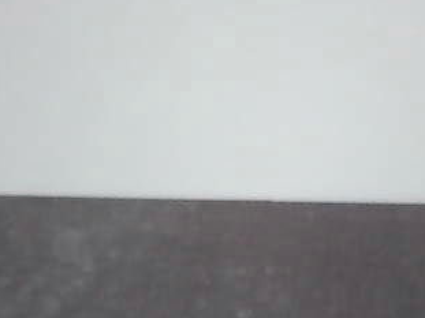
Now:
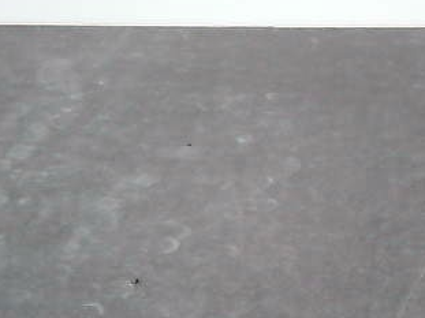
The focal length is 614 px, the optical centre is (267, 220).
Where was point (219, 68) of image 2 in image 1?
[222, 242]
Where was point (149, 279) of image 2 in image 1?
out of view
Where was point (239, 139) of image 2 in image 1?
[240, 314]
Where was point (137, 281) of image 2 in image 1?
out of view
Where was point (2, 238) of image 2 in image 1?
out of view
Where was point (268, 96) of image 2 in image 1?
[267, 270]
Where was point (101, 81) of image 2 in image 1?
[112, 253]
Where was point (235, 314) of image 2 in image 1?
out of view
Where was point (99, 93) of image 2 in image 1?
[109, 266]
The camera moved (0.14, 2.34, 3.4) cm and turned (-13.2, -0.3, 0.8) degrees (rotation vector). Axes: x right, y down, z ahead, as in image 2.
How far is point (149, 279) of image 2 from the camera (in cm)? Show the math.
Same point in image 1: out of view, so can't triangulate
Estimated depth ≈ 33.1 cm
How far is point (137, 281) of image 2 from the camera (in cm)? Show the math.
Same point in image 1: out of view, so can't triangulate
Estimated depth ≈ 32.9 cm
